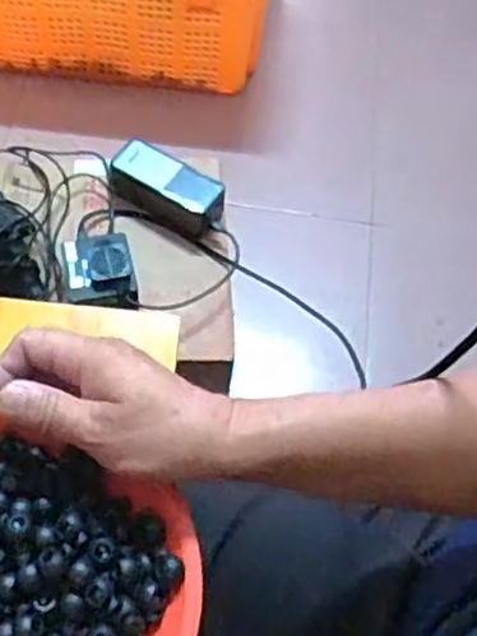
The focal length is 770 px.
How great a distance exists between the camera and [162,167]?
33.59 inches

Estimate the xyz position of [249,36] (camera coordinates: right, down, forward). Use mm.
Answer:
(15, -444, 1185)

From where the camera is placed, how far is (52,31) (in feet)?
3.818

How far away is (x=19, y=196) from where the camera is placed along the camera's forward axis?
873mm

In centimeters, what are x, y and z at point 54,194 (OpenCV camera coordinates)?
(-21.7, -14.5, 87.2)

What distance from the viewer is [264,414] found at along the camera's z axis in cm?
40.5

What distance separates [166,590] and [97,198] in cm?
56.1

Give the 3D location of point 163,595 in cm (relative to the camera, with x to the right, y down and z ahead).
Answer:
(-4.1, 14.4, 40.9)

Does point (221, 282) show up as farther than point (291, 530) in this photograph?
Yes

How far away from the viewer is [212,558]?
0.559m

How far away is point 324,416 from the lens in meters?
0.406

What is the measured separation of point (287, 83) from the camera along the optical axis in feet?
5.226

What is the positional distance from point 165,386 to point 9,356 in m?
0.090

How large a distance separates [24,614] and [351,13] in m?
1.419

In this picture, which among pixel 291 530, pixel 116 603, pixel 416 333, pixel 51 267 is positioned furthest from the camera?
pixel 416 333

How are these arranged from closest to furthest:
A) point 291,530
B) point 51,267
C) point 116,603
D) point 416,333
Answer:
point 116,603 → point 291,530 → point 51,267 → point 416,333

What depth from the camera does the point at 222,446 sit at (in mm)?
393

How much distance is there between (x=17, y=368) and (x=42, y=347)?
0.018 metres

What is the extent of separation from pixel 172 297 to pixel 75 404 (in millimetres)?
430

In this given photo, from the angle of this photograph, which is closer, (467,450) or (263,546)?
(467,450)

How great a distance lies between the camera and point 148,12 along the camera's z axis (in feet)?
3.683

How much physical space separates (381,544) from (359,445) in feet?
0.516

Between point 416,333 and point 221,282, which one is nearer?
point 221,282
